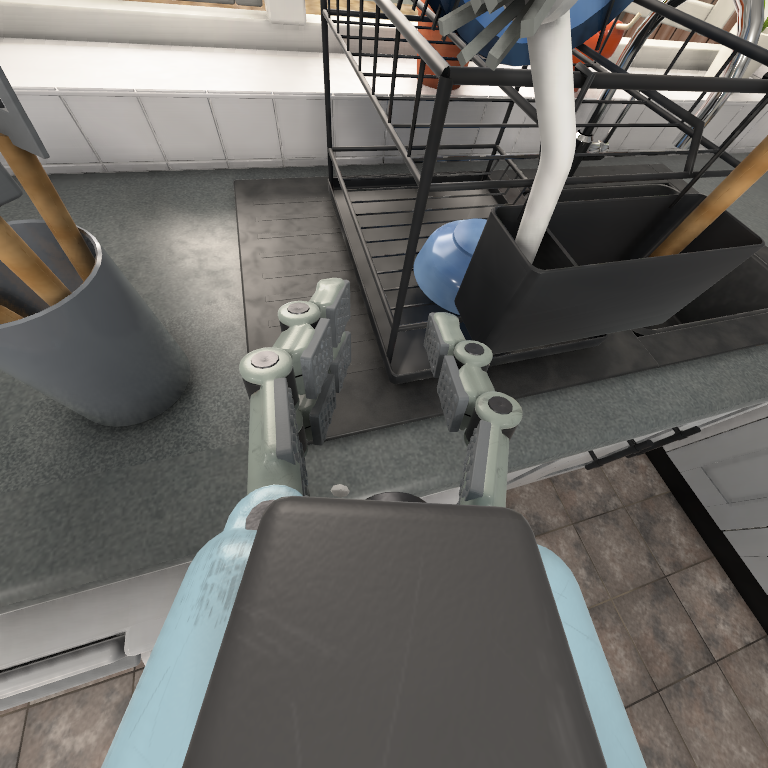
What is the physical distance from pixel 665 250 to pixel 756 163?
6.7 cm

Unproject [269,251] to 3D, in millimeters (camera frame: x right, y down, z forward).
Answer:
(-176, -203, 481)

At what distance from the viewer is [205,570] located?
0.049 m

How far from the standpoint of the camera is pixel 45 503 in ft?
0.965

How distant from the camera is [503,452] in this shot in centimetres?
9.3

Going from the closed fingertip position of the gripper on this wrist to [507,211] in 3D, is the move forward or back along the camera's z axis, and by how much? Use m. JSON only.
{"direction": "forward", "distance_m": 0.085}

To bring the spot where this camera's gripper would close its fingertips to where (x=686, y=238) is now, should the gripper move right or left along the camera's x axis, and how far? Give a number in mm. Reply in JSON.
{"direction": "right", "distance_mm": 240}

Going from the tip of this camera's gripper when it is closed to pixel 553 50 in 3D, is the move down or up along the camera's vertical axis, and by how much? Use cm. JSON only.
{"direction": "up", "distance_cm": 11.2}

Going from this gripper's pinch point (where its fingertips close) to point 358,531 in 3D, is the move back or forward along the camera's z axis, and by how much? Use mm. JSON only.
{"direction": "back", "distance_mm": 110}

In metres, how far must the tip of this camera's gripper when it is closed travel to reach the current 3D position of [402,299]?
0.154

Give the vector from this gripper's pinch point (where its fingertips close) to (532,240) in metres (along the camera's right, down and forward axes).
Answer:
(0.093, -0.069, 0.056)

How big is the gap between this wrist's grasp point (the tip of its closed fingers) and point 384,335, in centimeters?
26.9

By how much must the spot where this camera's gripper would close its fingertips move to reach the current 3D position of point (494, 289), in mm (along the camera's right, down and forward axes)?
(81, -49, 91)

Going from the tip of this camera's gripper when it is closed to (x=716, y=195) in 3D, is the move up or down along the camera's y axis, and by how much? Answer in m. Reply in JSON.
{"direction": "up", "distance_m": 0.115}

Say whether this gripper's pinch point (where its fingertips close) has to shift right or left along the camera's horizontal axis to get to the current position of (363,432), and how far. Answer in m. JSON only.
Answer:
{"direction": "left", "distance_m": 0.025}

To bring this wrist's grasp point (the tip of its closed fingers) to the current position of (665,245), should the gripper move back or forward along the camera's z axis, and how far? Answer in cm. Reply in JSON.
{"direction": "forward", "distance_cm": 12.0}

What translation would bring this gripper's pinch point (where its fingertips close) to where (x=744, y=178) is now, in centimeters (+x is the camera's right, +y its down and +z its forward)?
(24.3, -11.8, 6.9)

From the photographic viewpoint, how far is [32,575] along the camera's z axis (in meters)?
0.267
